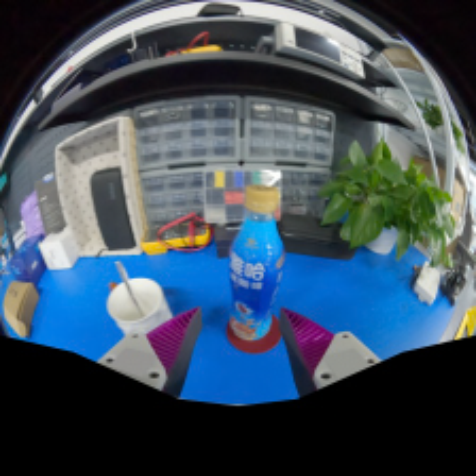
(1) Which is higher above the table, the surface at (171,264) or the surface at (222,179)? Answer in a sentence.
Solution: The surface at (222,179) is higher.
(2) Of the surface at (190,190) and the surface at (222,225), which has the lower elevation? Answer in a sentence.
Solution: The surface at (222,225) is lower.
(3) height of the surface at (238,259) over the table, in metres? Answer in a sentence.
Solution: It's 0.165 metres up.
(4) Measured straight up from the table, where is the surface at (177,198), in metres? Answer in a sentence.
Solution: Its height is 0.105 metres.
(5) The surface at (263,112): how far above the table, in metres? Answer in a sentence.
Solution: Its height is 0.336 metres.
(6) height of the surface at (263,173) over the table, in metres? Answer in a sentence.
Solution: It's 0.173 metres up.
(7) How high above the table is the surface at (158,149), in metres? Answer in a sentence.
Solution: Its height is 0.245 metres.
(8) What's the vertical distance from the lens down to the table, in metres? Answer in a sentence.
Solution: The camera is at 0.272 metres.
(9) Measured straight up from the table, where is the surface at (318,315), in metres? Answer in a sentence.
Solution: Its height is 0.000 metres.
